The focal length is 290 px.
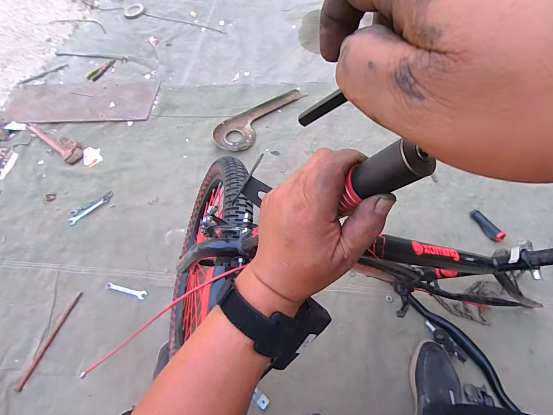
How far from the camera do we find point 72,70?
4.330ft

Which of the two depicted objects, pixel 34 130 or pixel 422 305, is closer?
pixel 422 305

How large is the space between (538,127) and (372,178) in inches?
4.98

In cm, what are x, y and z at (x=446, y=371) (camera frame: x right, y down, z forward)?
(40.6, 39.1, 68.4)

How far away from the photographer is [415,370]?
0.707m

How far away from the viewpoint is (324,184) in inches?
8.06

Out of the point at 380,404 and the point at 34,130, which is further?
the point at 34,130

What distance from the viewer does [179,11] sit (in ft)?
5.058

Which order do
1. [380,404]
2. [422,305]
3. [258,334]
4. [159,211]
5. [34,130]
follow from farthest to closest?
1. [34,130]
2. [159,211]
3. [422,305]
4. [380,404]
5. [258,334]

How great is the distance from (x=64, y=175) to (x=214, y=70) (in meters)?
0.764

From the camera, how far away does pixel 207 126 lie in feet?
3.863

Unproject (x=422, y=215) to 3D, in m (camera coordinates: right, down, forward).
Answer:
(0.469, 0.026, 0.923)

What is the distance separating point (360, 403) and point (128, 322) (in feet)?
2.223

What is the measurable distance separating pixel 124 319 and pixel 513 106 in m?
1.003

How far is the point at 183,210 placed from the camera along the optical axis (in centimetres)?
102.7

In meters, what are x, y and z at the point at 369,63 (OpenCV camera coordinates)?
(0.032, -0.049, 0.098)

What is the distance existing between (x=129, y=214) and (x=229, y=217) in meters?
0.687

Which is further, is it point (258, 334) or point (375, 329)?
point (375, 329)

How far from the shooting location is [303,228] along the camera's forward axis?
0.210 m

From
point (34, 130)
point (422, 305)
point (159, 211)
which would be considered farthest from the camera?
point (34, 130)

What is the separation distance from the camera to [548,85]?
6.9 centimetres

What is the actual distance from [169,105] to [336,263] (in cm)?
123.6

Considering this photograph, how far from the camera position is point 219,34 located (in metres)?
1.413
